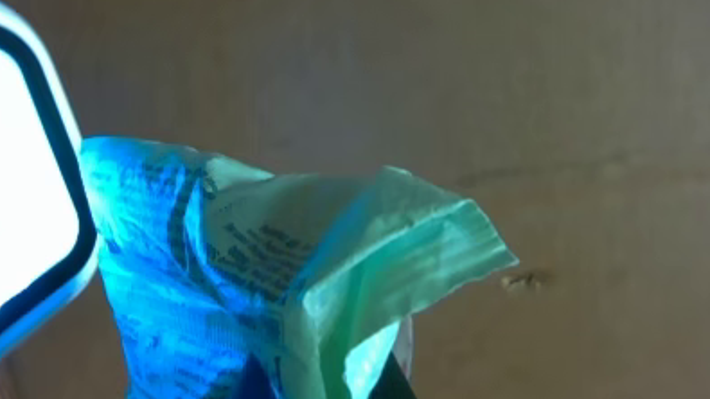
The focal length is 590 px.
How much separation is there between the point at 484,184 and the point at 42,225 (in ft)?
0.516

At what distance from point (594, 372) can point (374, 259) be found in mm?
204

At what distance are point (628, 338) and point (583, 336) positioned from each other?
0.059 feet

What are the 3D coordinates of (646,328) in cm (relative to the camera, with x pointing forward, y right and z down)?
(24.4, 11.9, 5.2)

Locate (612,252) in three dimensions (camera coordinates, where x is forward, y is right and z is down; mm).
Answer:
(237, 103, 21)

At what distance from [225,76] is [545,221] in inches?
5.55

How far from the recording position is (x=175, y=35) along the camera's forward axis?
22.8cm

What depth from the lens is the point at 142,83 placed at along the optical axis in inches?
9.20

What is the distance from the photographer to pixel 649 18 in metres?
0.215

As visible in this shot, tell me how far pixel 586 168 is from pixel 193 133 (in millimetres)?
158

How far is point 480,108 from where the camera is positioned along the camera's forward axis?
22.7cm

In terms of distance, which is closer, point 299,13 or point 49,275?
point 49,275

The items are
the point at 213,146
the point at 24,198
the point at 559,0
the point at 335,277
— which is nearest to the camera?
the point at 335,277

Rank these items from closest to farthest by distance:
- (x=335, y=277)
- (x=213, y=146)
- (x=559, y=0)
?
1. (x=335, y=277)
2. (x=559, y=0)
3. (x=213, y=146)

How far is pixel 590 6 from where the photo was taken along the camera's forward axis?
215mm

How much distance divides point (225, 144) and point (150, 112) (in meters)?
0.034

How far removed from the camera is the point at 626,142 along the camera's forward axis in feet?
0.742

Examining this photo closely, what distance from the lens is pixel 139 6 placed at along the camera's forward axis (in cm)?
22.6

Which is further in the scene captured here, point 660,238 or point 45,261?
point 660,238

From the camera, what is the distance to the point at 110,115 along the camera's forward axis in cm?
23.7

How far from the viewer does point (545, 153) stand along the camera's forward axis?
229 millimetres

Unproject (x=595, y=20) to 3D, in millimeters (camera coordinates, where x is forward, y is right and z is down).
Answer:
(216, 91, -67)
